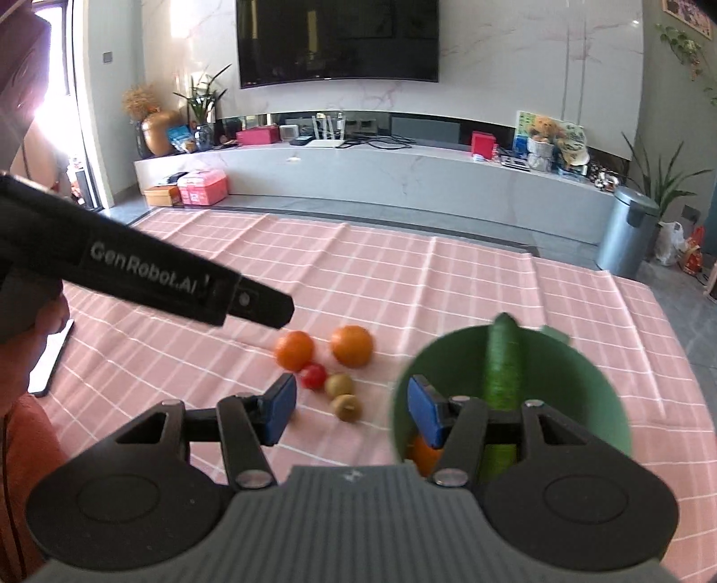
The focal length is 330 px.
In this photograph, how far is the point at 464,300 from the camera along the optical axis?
0.438m

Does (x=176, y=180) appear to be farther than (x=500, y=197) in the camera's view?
Yes

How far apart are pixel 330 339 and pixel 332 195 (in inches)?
61.55

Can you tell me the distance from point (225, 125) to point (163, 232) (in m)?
1.874

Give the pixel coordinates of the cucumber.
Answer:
[504,363]

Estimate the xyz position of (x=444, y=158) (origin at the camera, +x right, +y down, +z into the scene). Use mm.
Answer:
(447, -711, 1516)

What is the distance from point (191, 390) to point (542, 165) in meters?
1.803

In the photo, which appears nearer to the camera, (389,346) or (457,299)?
(389,346)

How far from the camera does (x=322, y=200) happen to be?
6.009 feet

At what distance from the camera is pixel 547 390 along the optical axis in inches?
10.55

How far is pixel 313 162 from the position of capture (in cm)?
172.4

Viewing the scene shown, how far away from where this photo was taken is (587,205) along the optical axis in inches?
53.40

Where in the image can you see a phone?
[52,359]

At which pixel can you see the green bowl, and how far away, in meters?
[583, 359], 0.239 meters

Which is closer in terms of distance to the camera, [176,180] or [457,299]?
[457,299]

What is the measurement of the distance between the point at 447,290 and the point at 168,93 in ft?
8.598

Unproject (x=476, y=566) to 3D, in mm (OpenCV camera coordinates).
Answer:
(16, 36, 33)

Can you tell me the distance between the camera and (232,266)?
519 mm

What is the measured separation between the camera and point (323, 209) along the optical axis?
172.8 centimetres

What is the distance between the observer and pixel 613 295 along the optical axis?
44.1cm
